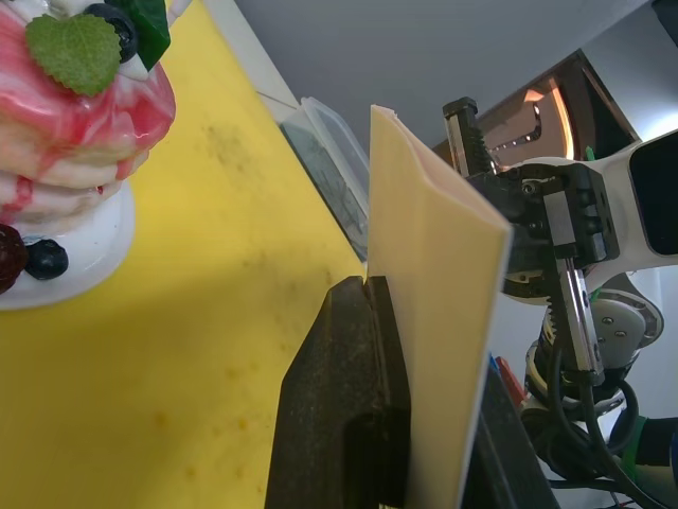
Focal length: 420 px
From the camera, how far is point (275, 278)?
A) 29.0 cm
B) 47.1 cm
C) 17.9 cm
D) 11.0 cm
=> A
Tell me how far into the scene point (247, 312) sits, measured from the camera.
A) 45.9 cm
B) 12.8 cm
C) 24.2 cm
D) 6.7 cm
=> C
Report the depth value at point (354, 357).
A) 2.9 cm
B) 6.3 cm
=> B
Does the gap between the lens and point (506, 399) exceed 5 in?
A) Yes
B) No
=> B
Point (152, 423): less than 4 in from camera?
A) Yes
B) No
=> B
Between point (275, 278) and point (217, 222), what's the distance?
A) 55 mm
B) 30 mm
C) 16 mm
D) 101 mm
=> A
